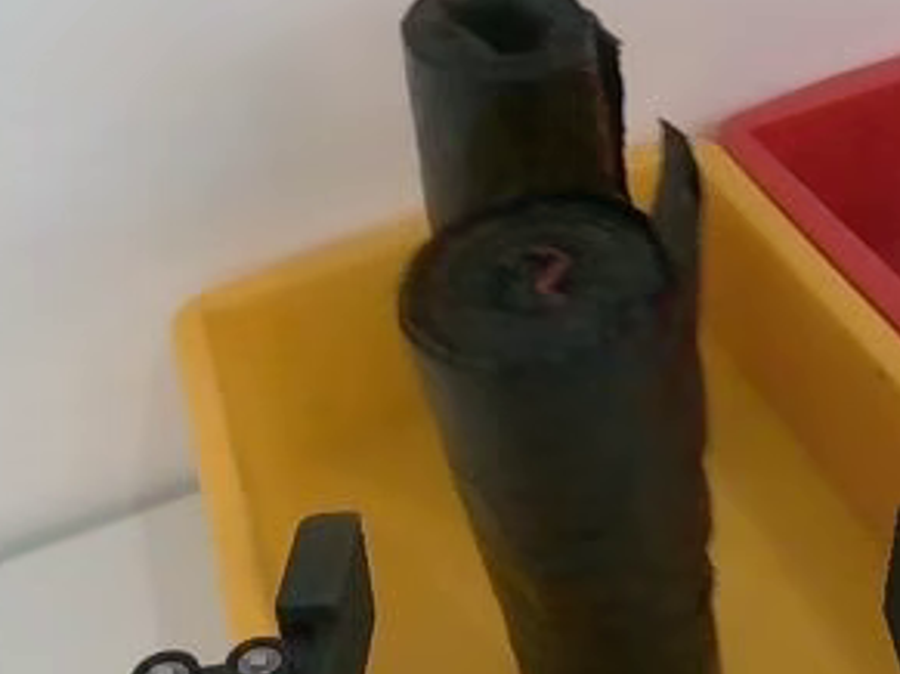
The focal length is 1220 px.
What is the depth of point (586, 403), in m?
0.181
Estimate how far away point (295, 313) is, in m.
0.367
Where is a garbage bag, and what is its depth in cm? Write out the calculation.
Location: (595, 508)
Endpoints: (455, 477), (702, 464)
Size in pixels = sqrt((702 - 455)**2 + (477 - 464)**2) = 247 px
Actual size ~ 4.1 cm
Distance from the camera = focal length * actual size / size in pixels = 1220 * 4.1 / 247 = 20.3 cm
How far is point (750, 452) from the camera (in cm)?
38.5
